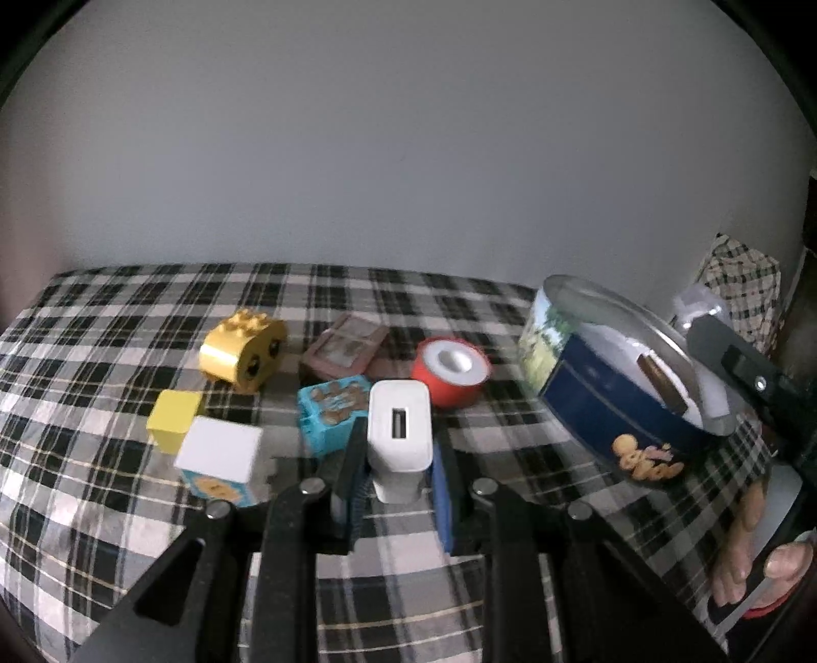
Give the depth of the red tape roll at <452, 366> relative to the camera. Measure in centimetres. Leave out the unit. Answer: 23.1
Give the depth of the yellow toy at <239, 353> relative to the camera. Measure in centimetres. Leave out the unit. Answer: 16.5
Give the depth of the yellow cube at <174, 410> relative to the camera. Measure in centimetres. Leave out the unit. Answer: 13.7
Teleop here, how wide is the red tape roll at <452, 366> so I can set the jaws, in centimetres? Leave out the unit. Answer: 5.1
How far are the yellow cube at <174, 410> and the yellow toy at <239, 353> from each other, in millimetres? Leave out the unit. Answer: 52
